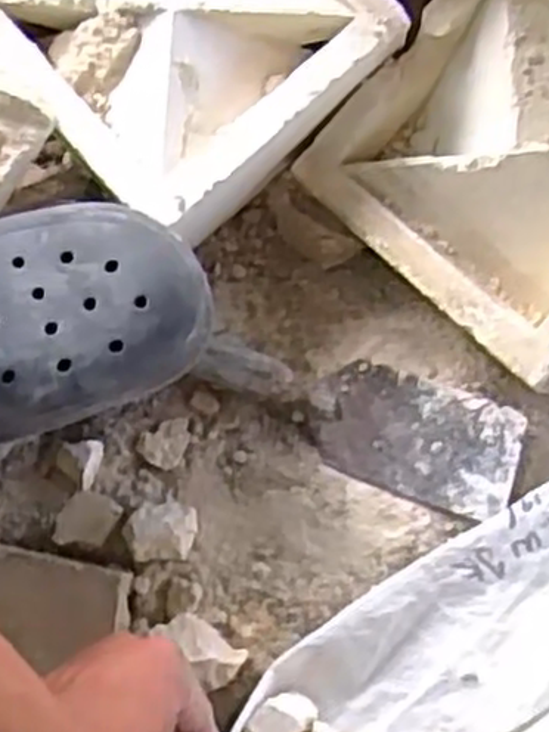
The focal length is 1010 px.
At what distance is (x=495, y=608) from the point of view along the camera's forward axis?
602mm

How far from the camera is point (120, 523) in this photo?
0.587m

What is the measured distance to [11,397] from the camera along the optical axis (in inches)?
19.31

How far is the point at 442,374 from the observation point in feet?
2.056

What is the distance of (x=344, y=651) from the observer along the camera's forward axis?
582mm

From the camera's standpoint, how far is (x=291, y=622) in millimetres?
594

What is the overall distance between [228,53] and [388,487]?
275 millimetres

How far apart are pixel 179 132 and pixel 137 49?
0.061 meters

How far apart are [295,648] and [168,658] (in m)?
0.095

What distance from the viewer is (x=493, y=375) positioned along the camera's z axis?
2.058 ft

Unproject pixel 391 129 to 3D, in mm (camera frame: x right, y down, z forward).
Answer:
(75, -150, 629)

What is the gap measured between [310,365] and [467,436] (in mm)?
101

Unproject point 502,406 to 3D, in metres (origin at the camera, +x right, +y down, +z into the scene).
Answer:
(0.135, 0.022, 0.617)

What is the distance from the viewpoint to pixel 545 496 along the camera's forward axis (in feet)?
1.996

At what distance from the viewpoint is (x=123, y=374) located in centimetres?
50.6

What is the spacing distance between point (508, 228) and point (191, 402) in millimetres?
217

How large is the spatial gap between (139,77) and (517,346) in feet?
0.887

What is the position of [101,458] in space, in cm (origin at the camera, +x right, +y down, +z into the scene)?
(-10.2, 5.2, 60.1)
